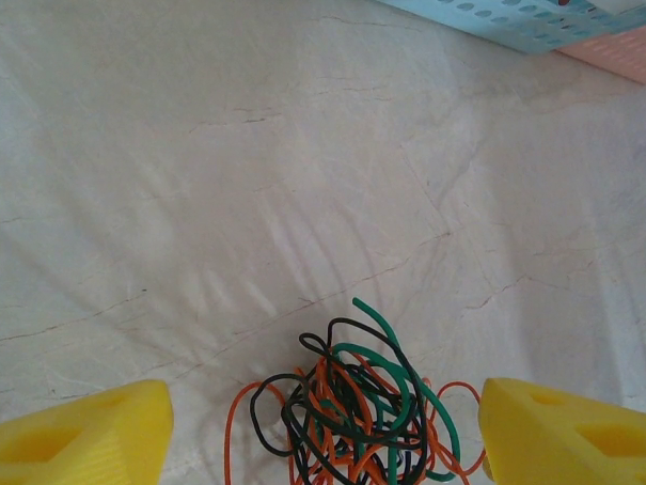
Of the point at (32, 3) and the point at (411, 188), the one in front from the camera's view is the point at (32, 3).
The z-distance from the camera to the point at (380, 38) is 20.5 centimetres.
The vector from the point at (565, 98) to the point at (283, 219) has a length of 25.9 centimetres.
